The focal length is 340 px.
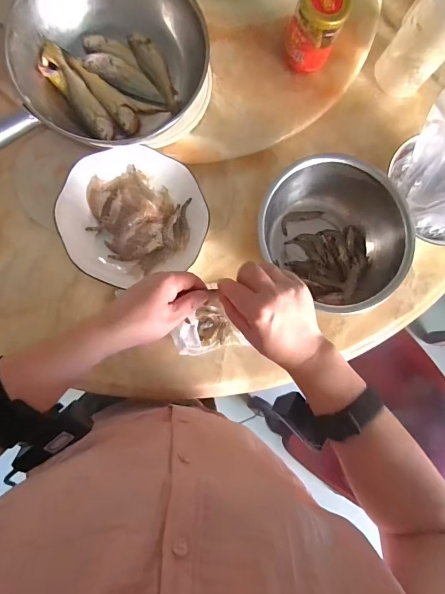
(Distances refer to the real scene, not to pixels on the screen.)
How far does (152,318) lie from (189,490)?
0.502ft

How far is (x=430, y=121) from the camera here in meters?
0.430

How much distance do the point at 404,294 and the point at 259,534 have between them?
1.427ft

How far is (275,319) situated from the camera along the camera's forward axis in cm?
32.1

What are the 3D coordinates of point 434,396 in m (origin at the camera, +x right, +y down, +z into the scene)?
(0.579, 0.271, 0.922)

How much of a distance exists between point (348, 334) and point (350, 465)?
0.696 ft

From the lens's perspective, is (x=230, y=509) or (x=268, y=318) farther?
(x=268, y=318)

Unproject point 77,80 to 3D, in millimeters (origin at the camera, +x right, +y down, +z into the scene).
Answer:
(-188, -281, 439)

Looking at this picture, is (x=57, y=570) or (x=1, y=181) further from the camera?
(x=1, y=181)

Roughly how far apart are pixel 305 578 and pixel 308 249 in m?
0.403

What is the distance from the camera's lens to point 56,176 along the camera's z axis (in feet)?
1.580

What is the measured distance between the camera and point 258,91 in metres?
0.510

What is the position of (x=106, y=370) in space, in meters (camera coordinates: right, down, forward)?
(-0.159, 0.100, 0.464)

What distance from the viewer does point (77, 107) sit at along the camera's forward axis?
0.442 m

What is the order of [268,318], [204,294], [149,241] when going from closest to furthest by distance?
[268,318]
[204,294]
[149,241]

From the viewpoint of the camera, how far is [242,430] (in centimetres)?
42.1

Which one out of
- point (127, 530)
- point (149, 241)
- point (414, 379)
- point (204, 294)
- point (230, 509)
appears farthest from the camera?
point (414, 379)

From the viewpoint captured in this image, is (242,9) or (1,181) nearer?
(1,181)

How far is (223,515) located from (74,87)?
508 mm

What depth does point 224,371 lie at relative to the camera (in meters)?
0.480

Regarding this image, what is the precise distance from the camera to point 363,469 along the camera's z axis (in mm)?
330

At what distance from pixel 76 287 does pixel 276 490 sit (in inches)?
14.21

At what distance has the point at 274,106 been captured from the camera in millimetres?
506
